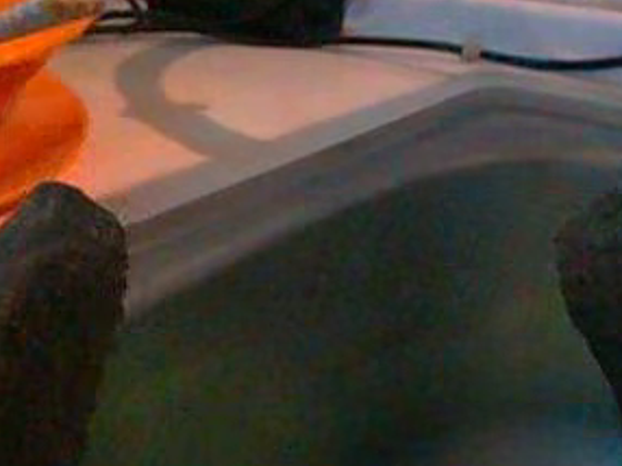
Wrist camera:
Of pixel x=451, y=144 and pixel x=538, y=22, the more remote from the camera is pixel x=538, y=22.
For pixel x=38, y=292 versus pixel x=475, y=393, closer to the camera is pixel x=38, y=292.
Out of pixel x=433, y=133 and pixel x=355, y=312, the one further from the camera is pixel x=433, y=133.
